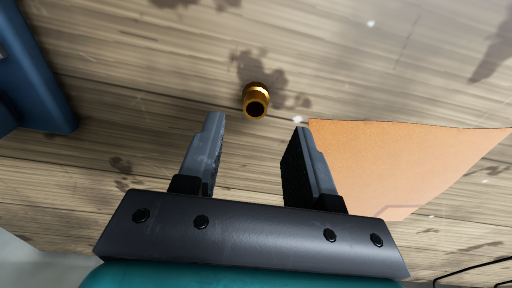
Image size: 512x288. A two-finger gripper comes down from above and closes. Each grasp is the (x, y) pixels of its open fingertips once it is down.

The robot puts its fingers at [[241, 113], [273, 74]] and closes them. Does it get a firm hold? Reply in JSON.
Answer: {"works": true}

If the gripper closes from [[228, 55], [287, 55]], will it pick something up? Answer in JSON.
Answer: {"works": false, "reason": "misses"}

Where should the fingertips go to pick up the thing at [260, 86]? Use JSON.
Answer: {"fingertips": [[231, 94], [282, 96]]}

